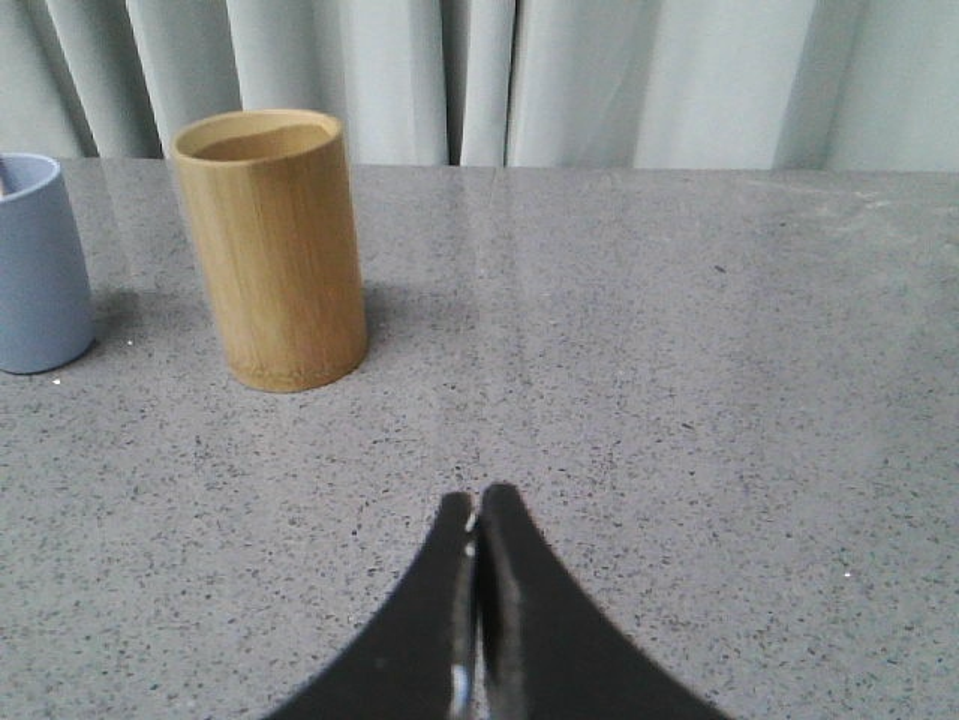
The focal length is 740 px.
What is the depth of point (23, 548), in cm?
31.0
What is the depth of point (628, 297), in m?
0.474
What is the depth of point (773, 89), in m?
0.618
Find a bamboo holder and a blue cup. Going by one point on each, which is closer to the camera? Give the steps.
Bamboo holder: at (264, 176), depth ≈ 32.6 cm
Blue cup: at (45, 284), depth ≈ 38.7 cm
Comparison: 32.6 < 38.7
Closer to the camera: bamboo holder
